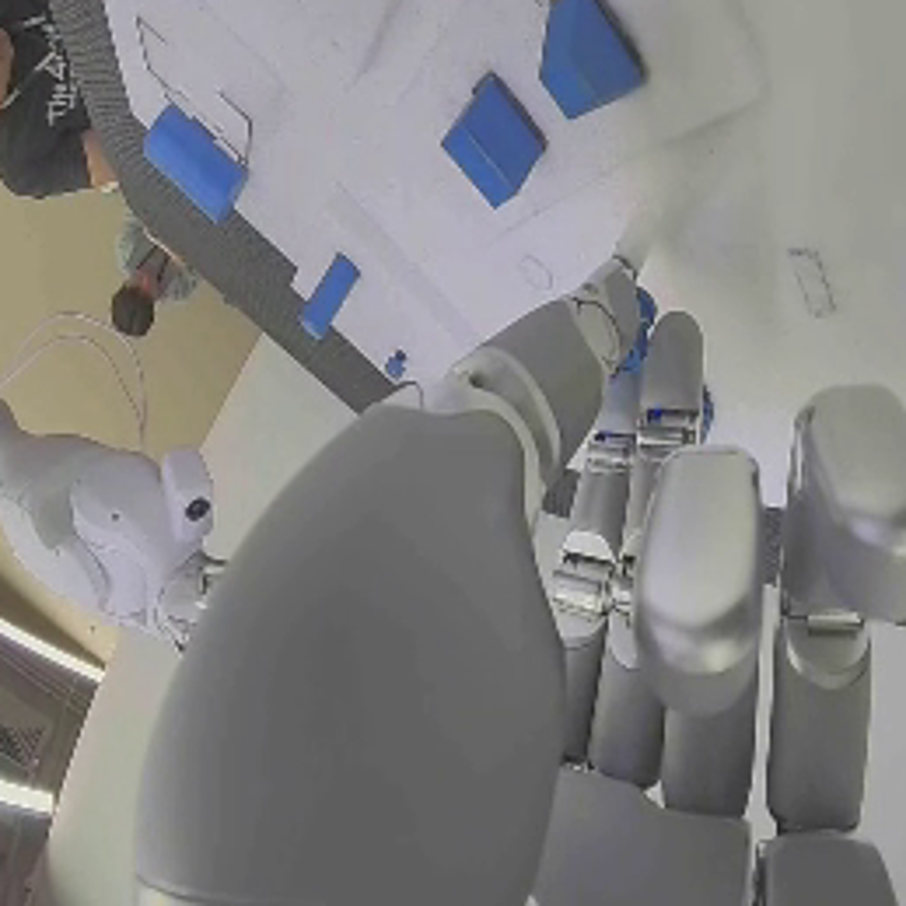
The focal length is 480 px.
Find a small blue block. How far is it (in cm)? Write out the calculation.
Location: (494, 145)
Opposite edges: (466, 107), (524, 176)
Span in the image = √((524 − 466)² + (176 − 107)²) = 90 px
Actual span ≈ 2.0 cm
Depth = focal length × actual span ÷ span in the image = 480 × 2.0 ÷ 90 = 10.7 cm
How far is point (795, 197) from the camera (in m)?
0.090
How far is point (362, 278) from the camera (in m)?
0.239
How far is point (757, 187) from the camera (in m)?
0.095
